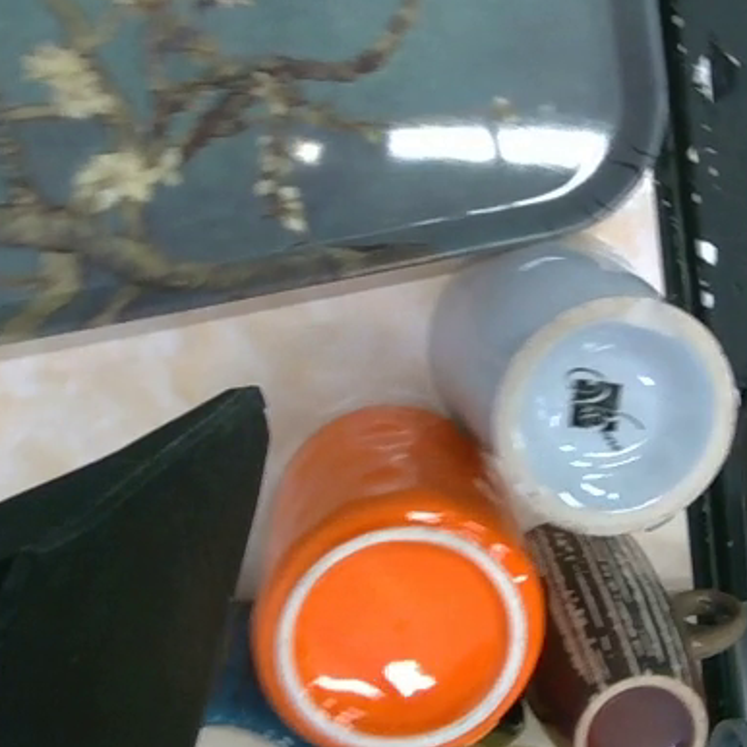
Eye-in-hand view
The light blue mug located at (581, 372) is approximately 6.1 centimeters in width.
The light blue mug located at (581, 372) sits 22.5 centimeters from the camera.
